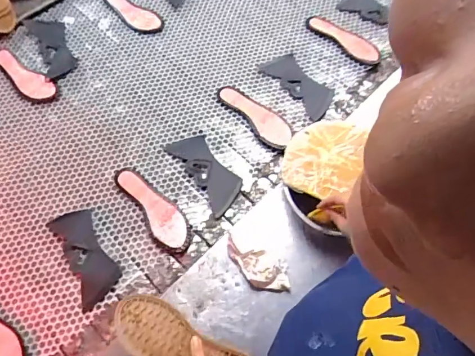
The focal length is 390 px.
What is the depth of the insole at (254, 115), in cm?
94.7
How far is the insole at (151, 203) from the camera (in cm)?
85.6
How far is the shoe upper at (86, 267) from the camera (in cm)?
81.5
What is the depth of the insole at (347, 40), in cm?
104.7
